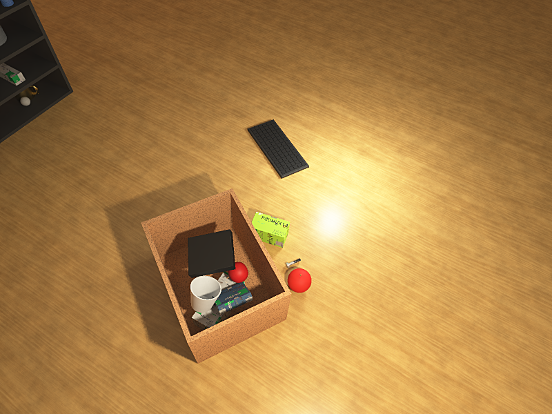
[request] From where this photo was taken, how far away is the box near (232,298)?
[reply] ~1.17 m
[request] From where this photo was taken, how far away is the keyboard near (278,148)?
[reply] ~1.67 m
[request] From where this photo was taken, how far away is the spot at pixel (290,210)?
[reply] ~1.52 m
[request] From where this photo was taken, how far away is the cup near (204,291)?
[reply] ~1.22 m
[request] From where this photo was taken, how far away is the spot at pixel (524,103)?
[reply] ~1.92 m
